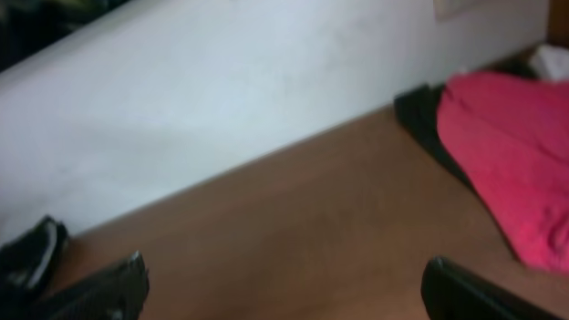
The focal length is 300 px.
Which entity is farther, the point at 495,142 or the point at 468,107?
the point at 468,107

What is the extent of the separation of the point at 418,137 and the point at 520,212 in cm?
22.0

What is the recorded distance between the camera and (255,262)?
0.456m

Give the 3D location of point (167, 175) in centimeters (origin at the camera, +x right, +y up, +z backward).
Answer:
(-28.8, -3.8, -72.6)

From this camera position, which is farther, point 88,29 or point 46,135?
point 46,135

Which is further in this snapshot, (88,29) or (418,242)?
(88,29)

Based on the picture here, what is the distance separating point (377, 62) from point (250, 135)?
1.051 feet

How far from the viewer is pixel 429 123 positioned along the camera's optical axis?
1.770 feet

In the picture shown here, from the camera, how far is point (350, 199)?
18.90 inches

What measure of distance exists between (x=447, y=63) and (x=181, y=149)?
2.042 ft

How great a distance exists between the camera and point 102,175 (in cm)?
71.2

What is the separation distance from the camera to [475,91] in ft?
1.661

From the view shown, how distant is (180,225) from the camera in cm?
62.2

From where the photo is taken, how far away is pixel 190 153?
2.295ft

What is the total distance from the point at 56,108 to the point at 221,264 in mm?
491

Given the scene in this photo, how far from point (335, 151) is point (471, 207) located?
27.3cm

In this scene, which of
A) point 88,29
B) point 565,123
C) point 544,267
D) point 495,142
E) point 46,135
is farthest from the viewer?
point 46,135

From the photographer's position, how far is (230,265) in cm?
47.3

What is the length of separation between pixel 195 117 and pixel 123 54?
0.595 ft

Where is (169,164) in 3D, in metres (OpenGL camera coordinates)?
(-0.278, -0.011, -0.711)

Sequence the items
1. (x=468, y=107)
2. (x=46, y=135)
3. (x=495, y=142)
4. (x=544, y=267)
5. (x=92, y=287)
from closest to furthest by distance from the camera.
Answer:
(x=92, y=287) < (x=544, y=267) < (x=495, y=142) < (x=468, y=107) < (x=46, y=135)

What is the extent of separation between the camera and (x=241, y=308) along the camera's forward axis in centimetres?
40.2

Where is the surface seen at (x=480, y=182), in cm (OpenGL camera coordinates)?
(26.2, -3.1, -39.3)
